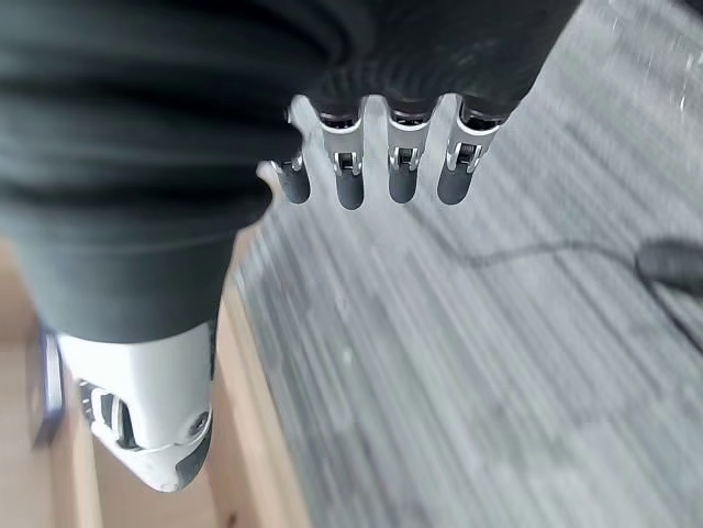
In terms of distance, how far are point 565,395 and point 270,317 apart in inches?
30.36

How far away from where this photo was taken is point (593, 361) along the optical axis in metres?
0.508

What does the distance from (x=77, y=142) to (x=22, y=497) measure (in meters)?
1.170

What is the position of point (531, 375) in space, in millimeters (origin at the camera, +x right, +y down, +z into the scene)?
(321, 152, 563)

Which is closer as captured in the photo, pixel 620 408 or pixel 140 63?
pixel 140 63

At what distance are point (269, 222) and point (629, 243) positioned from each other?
2.935 ft

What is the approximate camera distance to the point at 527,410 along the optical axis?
22.06 inches

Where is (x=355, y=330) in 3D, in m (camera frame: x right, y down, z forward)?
(0.053, 0.118, 0.829)

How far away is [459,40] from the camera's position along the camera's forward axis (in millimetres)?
62

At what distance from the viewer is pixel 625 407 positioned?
478 millimetres

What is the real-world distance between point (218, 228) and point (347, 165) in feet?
0.342

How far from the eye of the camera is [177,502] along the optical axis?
961 millimetres

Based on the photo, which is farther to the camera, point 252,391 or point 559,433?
point 252,391

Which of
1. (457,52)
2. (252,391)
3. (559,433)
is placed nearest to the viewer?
(457,52)

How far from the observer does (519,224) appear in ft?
1.962

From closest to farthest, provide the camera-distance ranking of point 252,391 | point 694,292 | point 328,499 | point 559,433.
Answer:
point 694,292 < point 559,433 < point 328,499 < point 252,391

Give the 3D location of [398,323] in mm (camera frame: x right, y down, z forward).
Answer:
(140, 92, 748)

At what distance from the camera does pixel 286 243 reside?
1.051 meters

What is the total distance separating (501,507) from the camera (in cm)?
57.2

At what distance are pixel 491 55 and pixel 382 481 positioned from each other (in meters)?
0.817

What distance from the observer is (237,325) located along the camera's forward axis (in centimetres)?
111.1

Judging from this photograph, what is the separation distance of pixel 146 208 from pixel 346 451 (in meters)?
0.867

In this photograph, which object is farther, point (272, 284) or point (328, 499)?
point (272, 284)
